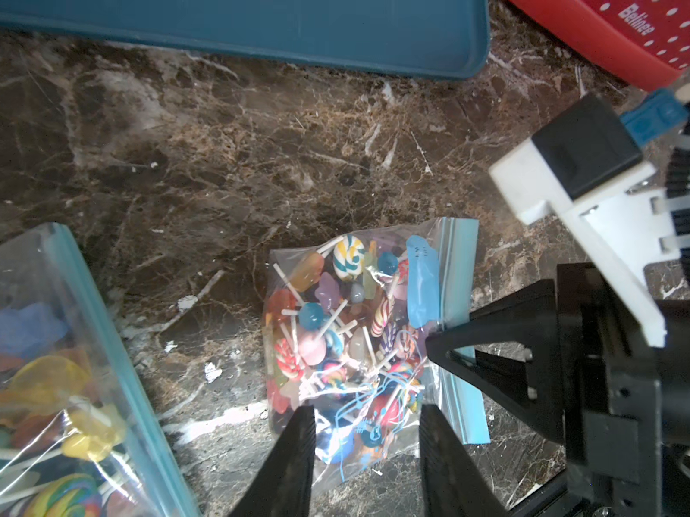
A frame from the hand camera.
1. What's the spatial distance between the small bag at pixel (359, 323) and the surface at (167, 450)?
Roughly 11.3 centimeters
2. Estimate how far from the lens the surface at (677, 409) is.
Roughly 9.9 centimeters
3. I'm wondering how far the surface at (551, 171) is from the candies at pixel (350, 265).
Roughly 10.5 centimeters
